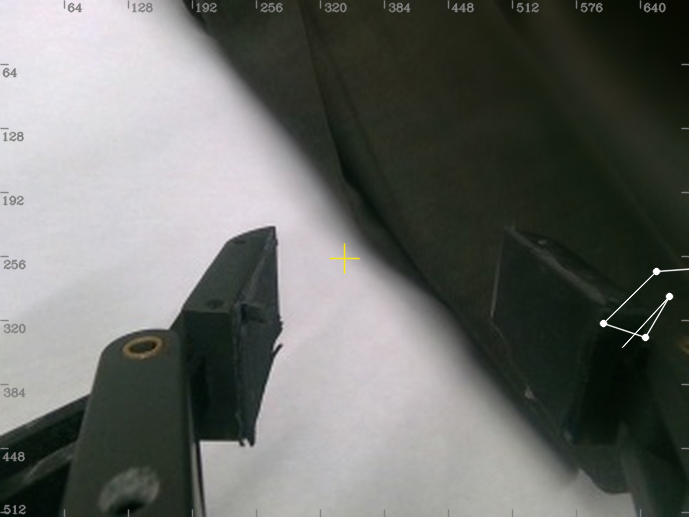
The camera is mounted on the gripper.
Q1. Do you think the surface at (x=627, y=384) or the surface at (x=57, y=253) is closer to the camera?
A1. surface at (x=627, y=384)

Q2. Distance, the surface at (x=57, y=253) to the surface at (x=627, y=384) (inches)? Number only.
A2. 6

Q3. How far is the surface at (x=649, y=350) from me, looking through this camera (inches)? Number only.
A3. 3

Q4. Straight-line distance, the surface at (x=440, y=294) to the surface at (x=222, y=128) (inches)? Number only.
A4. 4

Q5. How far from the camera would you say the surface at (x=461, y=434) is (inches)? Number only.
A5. 6

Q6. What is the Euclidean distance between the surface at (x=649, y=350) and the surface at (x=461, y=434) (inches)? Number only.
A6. 4

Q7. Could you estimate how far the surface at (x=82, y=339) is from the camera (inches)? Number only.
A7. 5

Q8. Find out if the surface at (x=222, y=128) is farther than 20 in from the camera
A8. no

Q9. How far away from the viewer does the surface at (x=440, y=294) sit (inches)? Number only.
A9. 7

